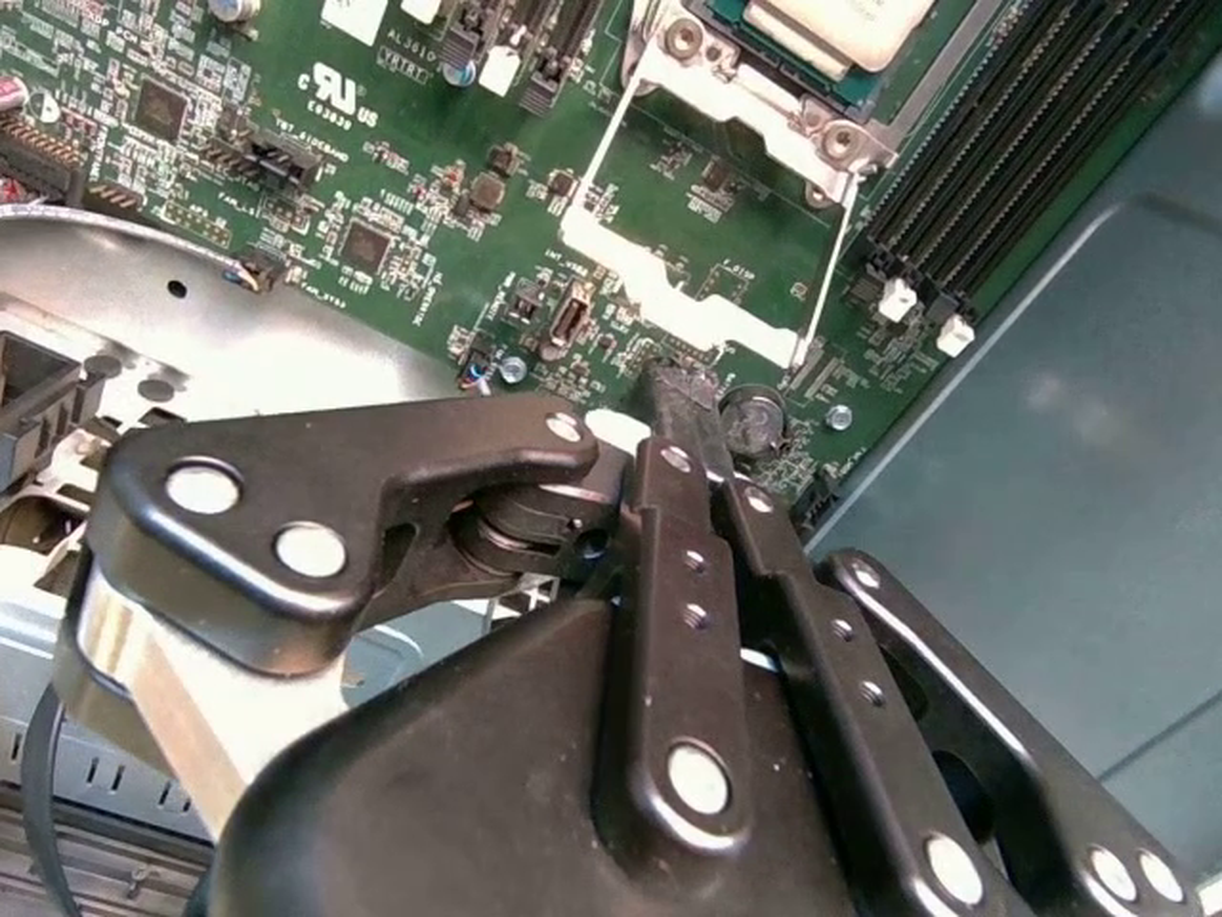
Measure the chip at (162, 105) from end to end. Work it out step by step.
Real size ≈ 1.2 cm
Edges: (149, 132), (171, 90)
Apparent size = √((171 - 149)² + (132 - 90)²) = 47 px
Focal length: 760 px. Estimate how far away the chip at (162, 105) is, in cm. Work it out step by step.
Distance from the camera = focal length · real size / apparent size = 760 · 1.2 / 47 = 19.4 cm
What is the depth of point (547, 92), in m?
0.171
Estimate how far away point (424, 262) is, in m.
0.211
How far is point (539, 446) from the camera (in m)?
0.106
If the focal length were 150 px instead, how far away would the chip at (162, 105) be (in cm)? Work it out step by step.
Distance from the camera = focal length · real size / apparent size = 150 · 1.2 / 47 = 3.8 cm
